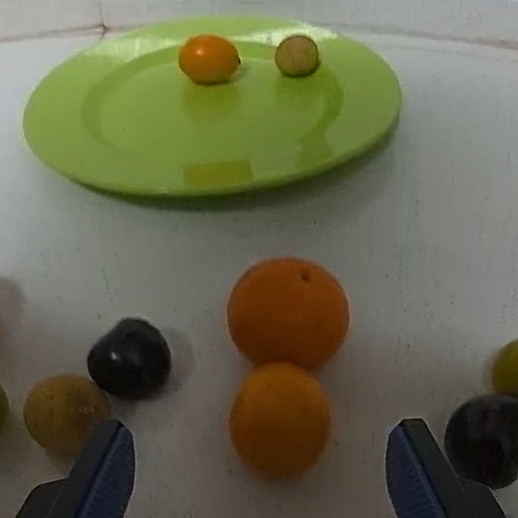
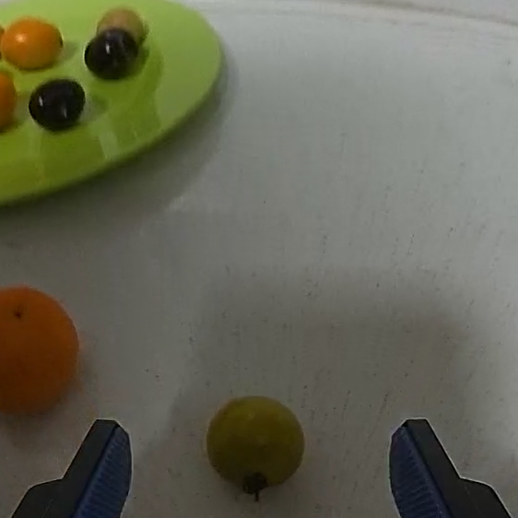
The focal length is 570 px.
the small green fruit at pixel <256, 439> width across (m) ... 0.028
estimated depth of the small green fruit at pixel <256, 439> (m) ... 0.152
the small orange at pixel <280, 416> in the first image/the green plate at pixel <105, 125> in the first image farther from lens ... green plate
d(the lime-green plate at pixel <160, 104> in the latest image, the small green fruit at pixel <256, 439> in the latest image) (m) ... 0.175
